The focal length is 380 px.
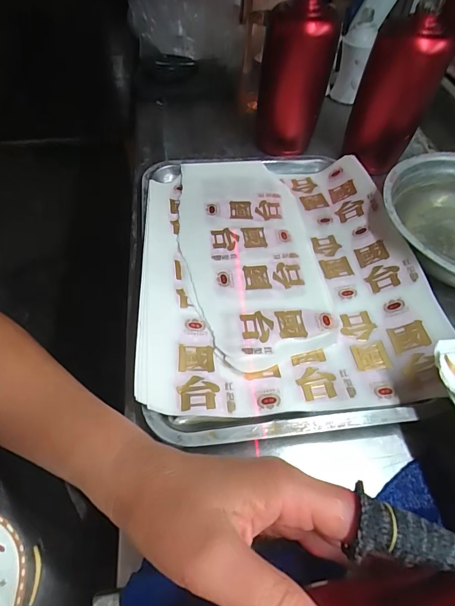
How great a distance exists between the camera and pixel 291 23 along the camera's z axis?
410mm

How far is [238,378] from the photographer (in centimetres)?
32.2

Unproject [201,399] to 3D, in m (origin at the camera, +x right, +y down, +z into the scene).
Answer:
(-0.021, 0.077, 0.304)

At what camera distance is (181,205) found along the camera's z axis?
0.445 m

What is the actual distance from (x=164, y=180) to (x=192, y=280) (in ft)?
0.522

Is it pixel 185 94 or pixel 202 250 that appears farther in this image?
pixel 185 94

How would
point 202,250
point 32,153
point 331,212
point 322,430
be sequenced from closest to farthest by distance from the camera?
point 322,430 < point 202,250 < point 331,212 < point 32,153

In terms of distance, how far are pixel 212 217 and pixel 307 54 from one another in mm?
219

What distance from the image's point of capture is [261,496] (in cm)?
16.9

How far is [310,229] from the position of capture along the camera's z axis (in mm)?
432

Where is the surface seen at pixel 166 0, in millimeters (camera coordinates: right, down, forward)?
(-96, -470, 574)

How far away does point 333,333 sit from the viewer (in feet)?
1.155

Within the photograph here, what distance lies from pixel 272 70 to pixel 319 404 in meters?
0.417

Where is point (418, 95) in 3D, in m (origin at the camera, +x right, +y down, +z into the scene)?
(0.217, -0.237, 0.425)

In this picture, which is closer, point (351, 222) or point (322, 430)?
point (322, 430)

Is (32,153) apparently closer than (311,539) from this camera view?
No

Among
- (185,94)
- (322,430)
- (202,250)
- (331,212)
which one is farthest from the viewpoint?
(185,94)

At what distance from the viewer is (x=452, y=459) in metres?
0.287

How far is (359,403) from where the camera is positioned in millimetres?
312

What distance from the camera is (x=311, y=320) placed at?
0.358m

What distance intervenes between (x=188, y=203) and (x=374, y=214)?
0.213m

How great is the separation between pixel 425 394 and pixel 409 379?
1.7 centimetres
